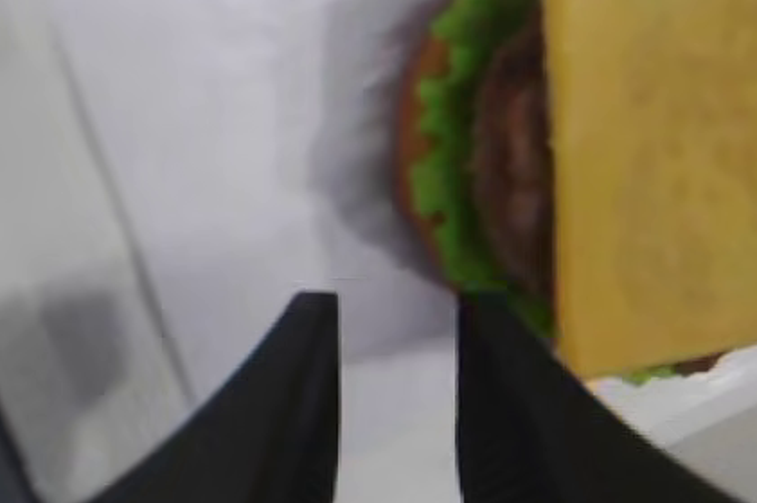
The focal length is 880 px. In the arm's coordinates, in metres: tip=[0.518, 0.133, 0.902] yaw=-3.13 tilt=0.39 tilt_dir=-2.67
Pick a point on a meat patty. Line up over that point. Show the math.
Meat patty: at (509, 130)
Where the gripper would land: (274, 215)
Offset right in the picture ≈ 0.034 m
Offset up in the picture ≈ 0.024 m
Picture right, in the arm's axes = (cos(yaw), sin(yaw)) = (cos(-3.13), sin(-3.13)) = (-1.000, -0.012)
Picture up, in the arm's axes = (-sin(yaw), cos(yaw)) = (0.012, -1.000)
Move = offset right × picture right + offset up × picture up = 0.034 × (-1.000, -0.012) + 0.024 × (0.012, -1.000) = (-0.034, -0.024) m
Goal = tip + move = (0.518, 0.133) + (-0.034, -0.024) = (0.484, 0.109) m
Distance to move = √((-0.034)² + (-0.024)²) = 0.042 m
Already lined up (within 0.02 m)? 0.042 ≥ 0.02, so no
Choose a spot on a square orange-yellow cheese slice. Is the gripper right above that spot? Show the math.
Square orange-yellow cheese slice: at (734, 76)
Where the gripper would land: (274, 215)
Offset right in the picture ≈ 0.077 m
Offset up in the picture ≈ 0.032 m
Picture right, in the arm's axes = (cos(yaw), sin(yaw)) = (cos(-3.13), sin(-3.13)) = (-1.000, -0.012)
Picture up, in the arm's axes = (-sin(yaw), cos(yaw)) = (0.012, -1.000)
Move = offset right × picture right + offset up × picture up = 0.077 × (-1.000, -0.012) + 0.032 × (0.012, -1.000) = (-0.077, -0.033) m
Goal = tip + move = (0.518, 0.133) + (-0.077, -0.033) = (0.441, 0.100) m
Distance to move = √((-0.077)² + (-0.033)²) = 0.084 m
Lined up (within 0.02 m)? 0.084 ≥ 0.02, so no
